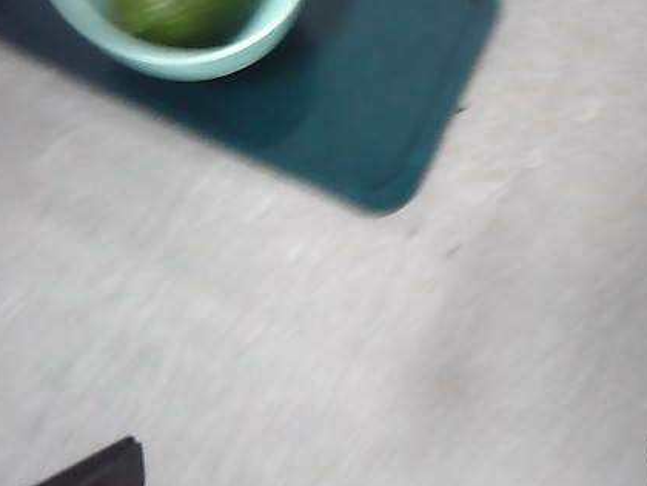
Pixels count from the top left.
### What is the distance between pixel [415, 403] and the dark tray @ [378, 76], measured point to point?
about 7.2 inches

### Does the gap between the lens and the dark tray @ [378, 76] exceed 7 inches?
yes

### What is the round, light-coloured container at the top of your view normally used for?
It is normally used for holding food or other small items.

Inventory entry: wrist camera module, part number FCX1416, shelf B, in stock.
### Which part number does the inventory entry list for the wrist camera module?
FCX1416

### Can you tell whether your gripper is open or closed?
I can't tell, because only a dark tip that may be part of the gripper shows at the bottom edge.

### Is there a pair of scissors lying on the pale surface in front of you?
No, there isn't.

